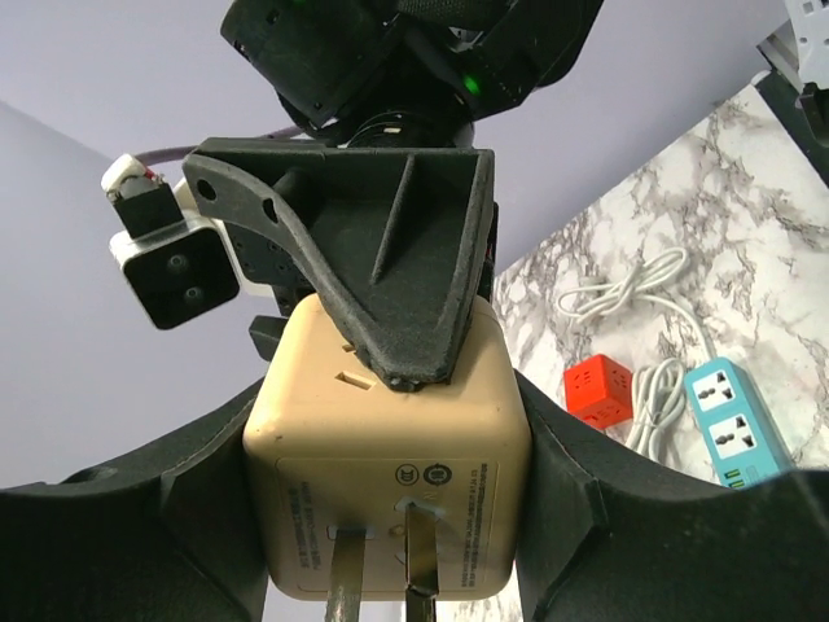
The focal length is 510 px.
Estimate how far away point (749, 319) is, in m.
0.521
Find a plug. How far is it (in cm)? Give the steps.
Pixel: (350, 454)
Opposite edges: (245, 447), (530, 447)
Size in pixels = 530 - 245 = 285 px
Physical size ~ 5.3 cm
Depth = focal length * physical size / size in pixels = 510 * 5.3 / 285 = 9.5 cm
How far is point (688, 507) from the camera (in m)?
0.045
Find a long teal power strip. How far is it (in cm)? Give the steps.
Pixel: (746, 450)
Opposite edges: (703, 434), (765, 408)
Size in pixels = sqrt((765 - 703)**2 + (434 - 408)**2) = 67 px
Physical size ~ 5.9 cm
Depth = focal length * physical size / size in pixels = 510 * 5.9 / 67 = 44.9 cm
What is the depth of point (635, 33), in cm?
66.1
